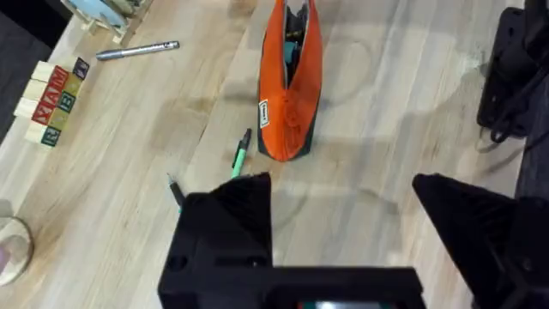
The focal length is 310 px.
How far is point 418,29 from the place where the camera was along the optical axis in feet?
1.63

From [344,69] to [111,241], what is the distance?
438 millimetres

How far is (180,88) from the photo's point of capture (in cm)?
50.8

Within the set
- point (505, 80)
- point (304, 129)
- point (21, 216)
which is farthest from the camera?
point (21, 216)

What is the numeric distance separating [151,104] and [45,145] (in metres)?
0.18

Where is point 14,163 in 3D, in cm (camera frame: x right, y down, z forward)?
(-41.7, 0.9, 50.4)

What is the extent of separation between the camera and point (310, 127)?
45.5cm

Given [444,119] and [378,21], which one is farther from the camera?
[378,21]

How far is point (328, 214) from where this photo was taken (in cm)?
44.1

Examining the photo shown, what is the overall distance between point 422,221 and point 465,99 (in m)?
0.19

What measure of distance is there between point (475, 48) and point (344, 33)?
20.0 centimetres

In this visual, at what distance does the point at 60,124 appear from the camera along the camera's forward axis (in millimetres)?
503

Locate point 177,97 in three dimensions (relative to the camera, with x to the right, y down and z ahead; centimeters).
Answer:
(-15.4, -9.7, 50.5)

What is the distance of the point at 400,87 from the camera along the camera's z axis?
1.560 ft

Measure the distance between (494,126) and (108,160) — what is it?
0.57 meters

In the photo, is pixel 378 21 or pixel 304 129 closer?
pixel 304 129

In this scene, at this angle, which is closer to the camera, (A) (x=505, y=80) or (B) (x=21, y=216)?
(A) (x=505, y=80)

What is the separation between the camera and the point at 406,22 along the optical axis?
50.0cm

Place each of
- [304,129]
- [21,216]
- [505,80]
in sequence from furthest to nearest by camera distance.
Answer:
[21,216]
[505,80]
[304,129]

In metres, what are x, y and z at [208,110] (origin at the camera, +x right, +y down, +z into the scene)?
(-0.100, -0.075, 0.495)

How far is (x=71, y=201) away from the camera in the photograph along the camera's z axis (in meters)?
0.48

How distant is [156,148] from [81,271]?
206 millimetres

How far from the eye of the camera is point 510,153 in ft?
1.44
